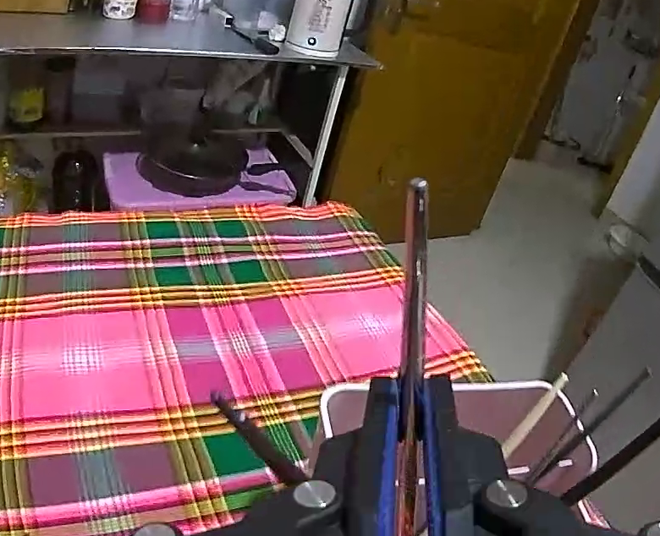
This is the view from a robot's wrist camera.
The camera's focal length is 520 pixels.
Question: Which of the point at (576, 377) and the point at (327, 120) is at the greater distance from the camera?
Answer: point at (327, 120)

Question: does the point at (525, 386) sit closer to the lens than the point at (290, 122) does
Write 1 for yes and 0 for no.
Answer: 1

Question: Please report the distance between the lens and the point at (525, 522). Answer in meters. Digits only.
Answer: 0.068

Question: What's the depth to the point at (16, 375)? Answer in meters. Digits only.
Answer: 0.349

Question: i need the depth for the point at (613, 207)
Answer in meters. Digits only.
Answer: 2.696

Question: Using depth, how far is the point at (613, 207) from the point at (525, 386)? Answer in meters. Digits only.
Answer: 2.888

